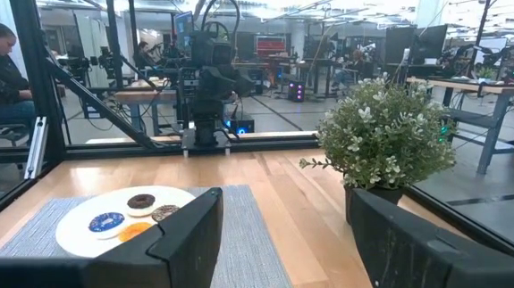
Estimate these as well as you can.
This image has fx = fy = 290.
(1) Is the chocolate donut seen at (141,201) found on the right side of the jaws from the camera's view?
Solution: no
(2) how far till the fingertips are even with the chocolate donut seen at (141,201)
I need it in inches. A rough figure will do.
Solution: 13
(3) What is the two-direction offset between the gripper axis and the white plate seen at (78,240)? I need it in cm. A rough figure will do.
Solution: left: 25, down: 18
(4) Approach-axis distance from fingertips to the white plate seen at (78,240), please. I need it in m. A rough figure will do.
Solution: 0.23
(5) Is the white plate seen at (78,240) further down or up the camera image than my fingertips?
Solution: down
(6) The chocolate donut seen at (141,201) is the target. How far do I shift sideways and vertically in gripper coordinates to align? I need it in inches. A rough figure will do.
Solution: left: 8, down: 7
